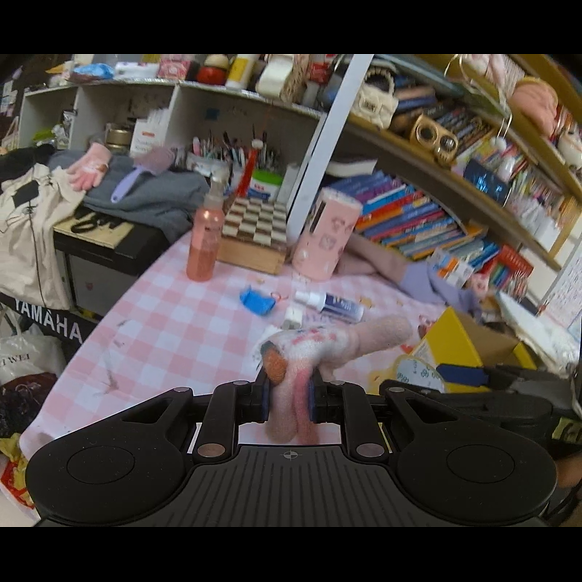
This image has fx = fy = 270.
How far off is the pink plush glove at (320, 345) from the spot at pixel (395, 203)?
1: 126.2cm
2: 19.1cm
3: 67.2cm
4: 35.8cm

3

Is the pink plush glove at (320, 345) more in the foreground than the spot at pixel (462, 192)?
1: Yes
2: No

1

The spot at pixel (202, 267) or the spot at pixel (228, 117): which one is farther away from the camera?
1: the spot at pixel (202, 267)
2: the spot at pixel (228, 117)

2

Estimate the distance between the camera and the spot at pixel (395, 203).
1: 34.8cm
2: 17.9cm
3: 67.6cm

3

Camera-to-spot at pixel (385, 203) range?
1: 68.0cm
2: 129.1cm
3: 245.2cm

1

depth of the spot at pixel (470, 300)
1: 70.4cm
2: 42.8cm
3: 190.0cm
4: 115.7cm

1

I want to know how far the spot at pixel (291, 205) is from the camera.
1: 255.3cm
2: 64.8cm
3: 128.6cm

2

